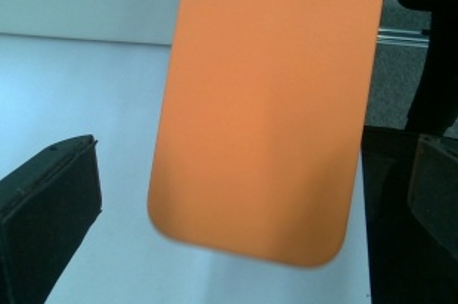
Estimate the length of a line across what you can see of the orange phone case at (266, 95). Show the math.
Real size ≈ 6.7 cm
Edges: (167, 80), (364, 111)
Size in the image = √((364 - 167)² + (111 - 80)²) = 199 px
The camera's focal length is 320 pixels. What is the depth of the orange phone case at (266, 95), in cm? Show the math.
Depth = focal length × real size / size in the image = 320 × 6.7 / 199 = 10.8 cm
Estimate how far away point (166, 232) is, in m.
0.110
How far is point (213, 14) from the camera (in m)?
0.111
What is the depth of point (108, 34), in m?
0.289
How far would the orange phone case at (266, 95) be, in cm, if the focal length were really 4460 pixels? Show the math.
Depth = focal length × real size / size in the image = 4460 × 6.7 / 199 = 150.2 cm
